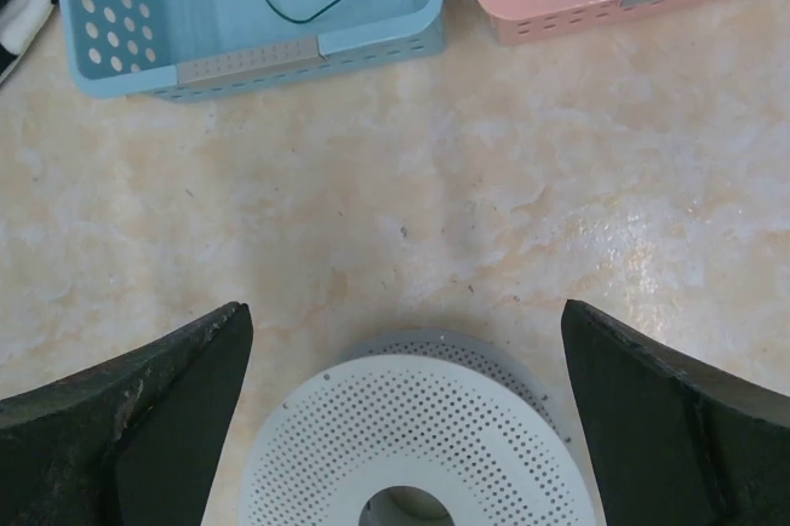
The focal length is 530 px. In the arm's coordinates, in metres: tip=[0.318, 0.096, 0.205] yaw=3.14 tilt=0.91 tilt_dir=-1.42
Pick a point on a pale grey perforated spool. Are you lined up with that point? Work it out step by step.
Pale grey perforated spool: at (399, 419)
Spot straight below the gripper: (469, 277)
Offset right in the picture ≈ -0.032 m
Offset up in the picture ≈ -0.073 m
Picture right, in the arm's axes = (cos(yaw), sin(yaw)) = (cos(3.14), sin(3.14)) = (-1.000, 0.002)
Picture up, in the arm's axes = (-sin(yaw), cos(yaw)) = (-0.002, -1.000)
Move = offset right × picture right + offset up × picture up = -0.032 × (-1.000, 0.002) + (-0.073) × (-0.002, -1.000) = (0.032, 0.073) m
Goal = tip + move = (0.318, 0.096) + (0.032, 0.073) = (0.350, 0.169) m
Distance to move = √(0.032² + 0.073²) = 0.080 m
Lined up (within 0.02 m)? 0.080 ≥ 0.02, so no
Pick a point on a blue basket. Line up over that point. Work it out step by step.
Blue basket: at (178, 38)
Spot straight below the gripper: (469, 277)
Offset right in the picture ≈ -0.200 m
Offset up in the picture ≈ 0.164 m
Picture right, in the arm's axes = (cos(yaw), sin(yaw)) = (cos(3.14), sin(3.14)) = (-1.000, 0.002)
Picture up, in the arm's axes = (-sin(yaw), cos(yaw)) = (-0.002, -1.000)
Move = offset right × picture right + offset up × picture up = -0.200 × (-1.000, 0.002) + 0.164 × (-0.002, -1.000) = (0.200, -0.164) m
Goal = tip + move = (0.318, 0.096) + (0.200, -0.164) = (0.518, -0.068) m
Distance to move = √(0.200² + (-0.164)²) = 0.259 m
Lined up already (within 0.02 m)? 0.259 ≥ 0.02, so no
